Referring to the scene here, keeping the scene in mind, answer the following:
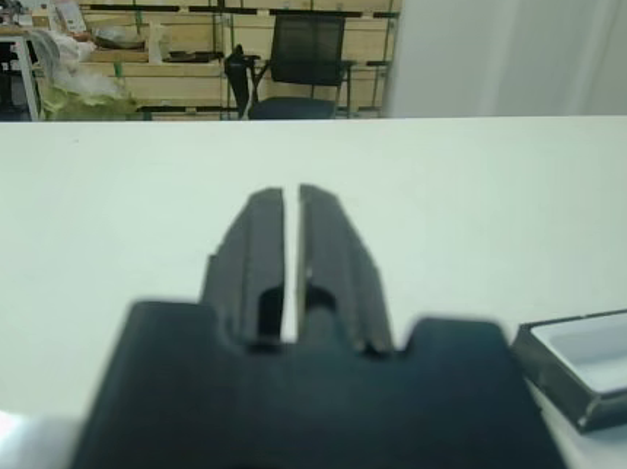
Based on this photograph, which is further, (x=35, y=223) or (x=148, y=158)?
(x=148, y=158)

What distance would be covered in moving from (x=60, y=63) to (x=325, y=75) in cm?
139.3

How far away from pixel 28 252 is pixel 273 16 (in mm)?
2633

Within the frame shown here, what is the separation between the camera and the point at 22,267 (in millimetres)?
278

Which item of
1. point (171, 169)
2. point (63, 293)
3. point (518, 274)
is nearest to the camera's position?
point (63, 293)

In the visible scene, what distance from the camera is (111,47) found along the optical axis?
252.7 centimetres

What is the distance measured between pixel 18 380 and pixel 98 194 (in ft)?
0.77

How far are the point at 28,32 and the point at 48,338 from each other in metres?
2.65

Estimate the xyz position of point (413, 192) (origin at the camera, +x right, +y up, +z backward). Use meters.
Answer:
(0.098, 0.041, -0.429)

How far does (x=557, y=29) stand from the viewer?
8.217 ft

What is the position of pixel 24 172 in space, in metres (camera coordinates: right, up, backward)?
(-0.308, 0.066, -0.439)

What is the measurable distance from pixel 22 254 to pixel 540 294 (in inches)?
13.82

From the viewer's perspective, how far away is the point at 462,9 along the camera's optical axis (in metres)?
2.47

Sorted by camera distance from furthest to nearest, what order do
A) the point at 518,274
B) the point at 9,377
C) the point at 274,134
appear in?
the point at 274,134 → the point at 518,274 → the point at 9,377

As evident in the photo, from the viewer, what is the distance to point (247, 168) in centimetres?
48.0

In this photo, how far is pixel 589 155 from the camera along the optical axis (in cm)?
57.3

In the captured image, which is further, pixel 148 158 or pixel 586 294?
pixel 148 158

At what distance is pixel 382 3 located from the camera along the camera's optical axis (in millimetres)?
2612

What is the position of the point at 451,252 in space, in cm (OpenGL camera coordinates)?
(10.1, -1.3, -32.4)

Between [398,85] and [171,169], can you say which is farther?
[398,85]

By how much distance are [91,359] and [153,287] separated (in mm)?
64

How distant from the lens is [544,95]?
8.708ft

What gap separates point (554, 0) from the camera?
2443 mm
